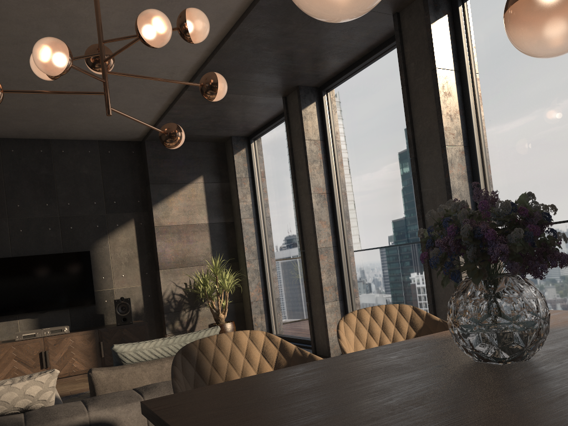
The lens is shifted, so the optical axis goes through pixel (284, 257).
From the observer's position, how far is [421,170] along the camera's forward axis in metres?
3.97

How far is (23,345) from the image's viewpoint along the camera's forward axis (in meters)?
5.61

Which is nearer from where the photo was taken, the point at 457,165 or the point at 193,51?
the point at 457,165

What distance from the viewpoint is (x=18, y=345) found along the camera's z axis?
558 centimetres

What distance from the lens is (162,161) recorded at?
688cm

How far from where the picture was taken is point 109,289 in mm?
6604

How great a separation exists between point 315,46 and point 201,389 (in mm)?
4023

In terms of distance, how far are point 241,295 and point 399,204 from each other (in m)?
3.38

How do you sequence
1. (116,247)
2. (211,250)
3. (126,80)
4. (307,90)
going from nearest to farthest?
1. (126,80)
2. (307,90)
3. (116,247)
4. (211,250)

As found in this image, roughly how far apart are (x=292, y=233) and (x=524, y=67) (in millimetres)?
3525

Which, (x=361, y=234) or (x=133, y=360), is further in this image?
(x=361, y=234)

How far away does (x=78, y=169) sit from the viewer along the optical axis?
6524mm

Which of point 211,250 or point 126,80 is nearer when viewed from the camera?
point 126,80

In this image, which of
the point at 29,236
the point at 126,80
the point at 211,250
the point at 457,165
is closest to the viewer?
the point at 457,165

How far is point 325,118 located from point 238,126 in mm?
1605

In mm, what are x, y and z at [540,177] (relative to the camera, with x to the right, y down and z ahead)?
(1768, -556, 3377)

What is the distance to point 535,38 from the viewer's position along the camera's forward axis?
1.27 meters

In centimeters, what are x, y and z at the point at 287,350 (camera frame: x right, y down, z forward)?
(1, 33, 172)

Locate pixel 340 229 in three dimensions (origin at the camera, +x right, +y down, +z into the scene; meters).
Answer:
(0.63, -0.32, 5.44)

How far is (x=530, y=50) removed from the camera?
1.31 metres

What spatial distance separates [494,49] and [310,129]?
7.26 ft

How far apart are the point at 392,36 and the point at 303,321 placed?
3490 millimetres

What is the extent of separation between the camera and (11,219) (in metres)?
6.10
